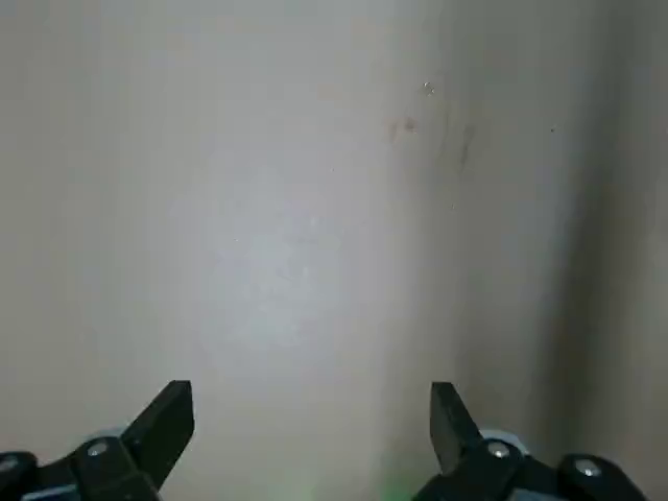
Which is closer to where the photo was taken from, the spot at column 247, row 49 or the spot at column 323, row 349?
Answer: The closer one is the spot at column 247, row 49.
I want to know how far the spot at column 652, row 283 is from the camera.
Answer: The camera is 0.579 m from the spot at column 652, row 283.
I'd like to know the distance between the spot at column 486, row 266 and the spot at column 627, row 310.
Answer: Straight line: 0.220 m.
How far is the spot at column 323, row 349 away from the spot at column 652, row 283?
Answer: Roughly 0.491 m in a straight line.
